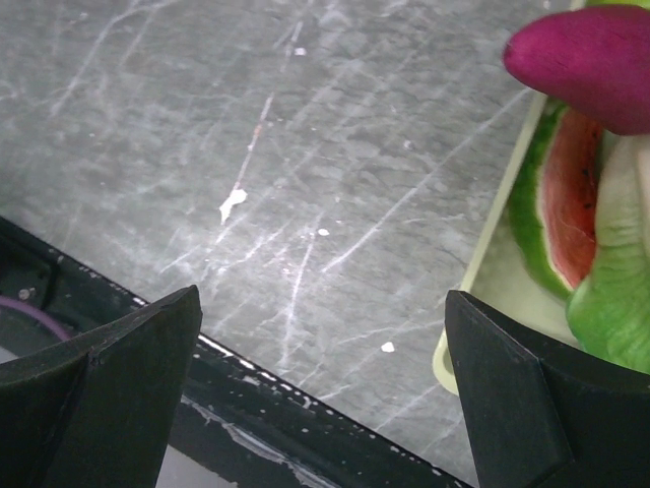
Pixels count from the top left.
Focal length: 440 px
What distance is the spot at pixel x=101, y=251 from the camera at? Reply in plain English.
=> Around 42.1 cm.
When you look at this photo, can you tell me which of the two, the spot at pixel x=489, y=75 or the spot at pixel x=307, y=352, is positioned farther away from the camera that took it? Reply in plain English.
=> The spot at pixel x=307, y=352 is more distant.
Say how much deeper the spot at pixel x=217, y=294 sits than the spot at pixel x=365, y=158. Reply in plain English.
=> Roughly 5.1 cm farther from the camera.
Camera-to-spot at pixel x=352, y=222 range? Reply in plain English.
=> Somewhere near 35.1 cm.
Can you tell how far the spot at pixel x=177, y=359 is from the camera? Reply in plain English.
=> The depth is 13.0 cm.
